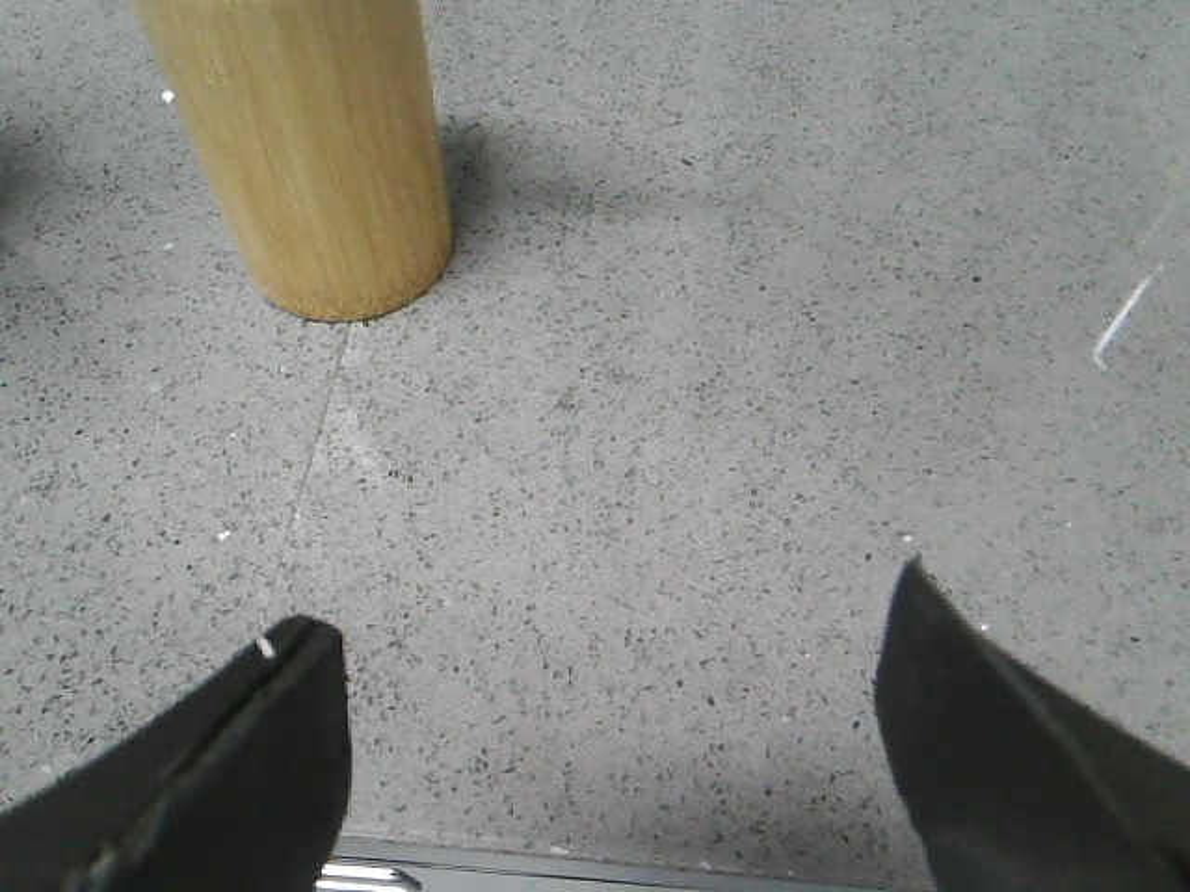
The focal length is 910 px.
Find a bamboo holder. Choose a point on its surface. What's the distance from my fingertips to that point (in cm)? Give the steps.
Where the fingertips would meet: pixel (612, 675), depth ≈ 11.7 cm
Bamboo holder: pixel (304, 93), depth ≈ 26.1 cm
Ahead = object depth - fingertip depth = 26.1 - 11.7 = 14.4 cm
Right of the fingertips ≈ -8.4 cm
Down from the fingertips ≈ -12.5 cm
Straight-line distance = sqrt(ahead^2 + right^2 + down^2) = sqrt(14.4^2 + (-8.4)^2 + (-12.5)^2) = 20.8 cm
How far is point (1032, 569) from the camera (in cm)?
29.2
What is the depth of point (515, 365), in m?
0.335
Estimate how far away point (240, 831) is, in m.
0.087
